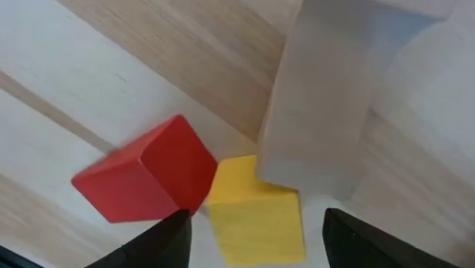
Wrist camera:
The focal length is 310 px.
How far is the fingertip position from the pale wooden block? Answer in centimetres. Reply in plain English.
The Euclidean distance from the gripper fingertips to the pale wooden block is 4.6 cm.
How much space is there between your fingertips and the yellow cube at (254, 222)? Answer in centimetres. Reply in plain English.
The gap between the jaw tips and the yellow cube at (254, 222) is about 0.9 cm.
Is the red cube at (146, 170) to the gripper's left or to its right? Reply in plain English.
In this image, the red cube at (146, 170) sits on the gripper's left.
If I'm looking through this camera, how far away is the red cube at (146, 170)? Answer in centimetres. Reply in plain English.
The distance between the lens and the red cube at (146, 170) is 10.0 cm.
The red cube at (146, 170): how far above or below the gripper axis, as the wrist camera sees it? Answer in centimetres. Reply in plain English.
In the tool frame, the up-or-down offset from the tool line to the red cube at (146, 170) is 2.0 cm up.
